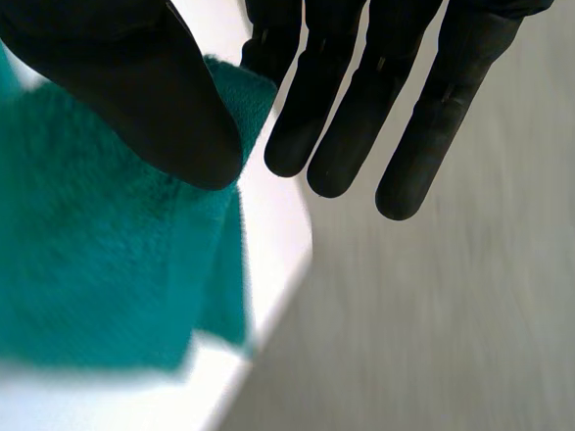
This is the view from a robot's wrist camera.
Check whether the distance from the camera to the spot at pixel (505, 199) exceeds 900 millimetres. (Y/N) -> N.
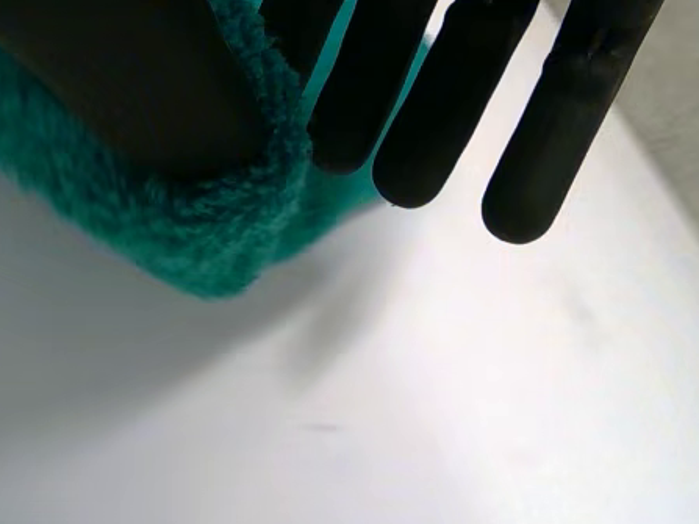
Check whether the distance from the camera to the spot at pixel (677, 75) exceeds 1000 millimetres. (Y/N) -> N.
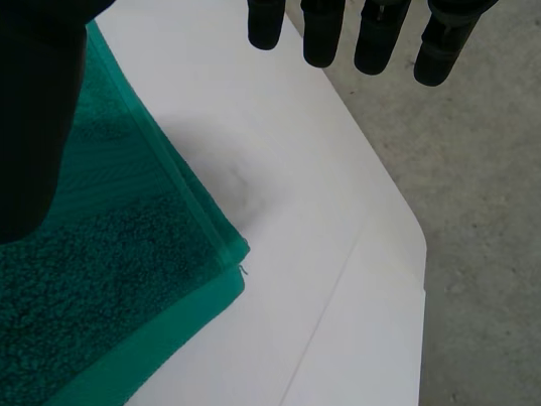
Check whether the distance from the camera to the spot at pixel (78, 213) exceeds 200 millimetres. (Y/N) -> N.
